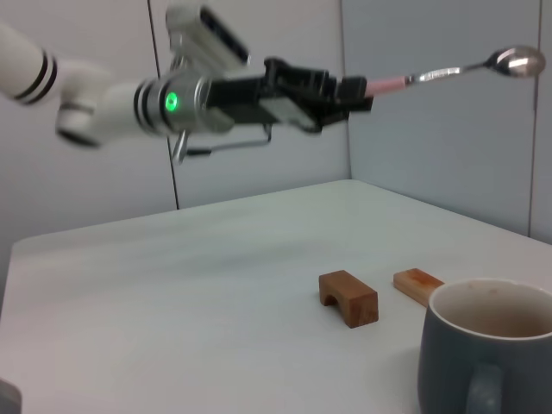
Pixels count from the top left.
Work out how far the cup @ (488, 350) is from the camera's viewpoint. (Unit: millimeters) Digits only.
277

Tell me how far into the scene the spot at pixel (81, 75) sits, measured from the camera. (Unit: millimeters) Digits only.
554

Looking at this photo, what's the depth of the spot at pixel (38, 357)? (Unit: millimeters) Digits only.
458

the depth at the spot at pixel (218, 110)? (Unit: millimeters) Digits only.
494

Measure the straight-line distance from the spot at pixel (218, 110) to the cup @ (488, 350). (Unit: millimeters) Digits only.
321

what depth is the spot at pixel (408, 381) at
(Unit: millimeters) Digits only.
387

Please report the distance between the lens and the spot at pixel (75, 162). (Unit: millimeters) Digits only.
828

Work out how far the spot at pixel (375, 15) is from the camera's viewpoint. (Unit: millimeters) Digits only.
827

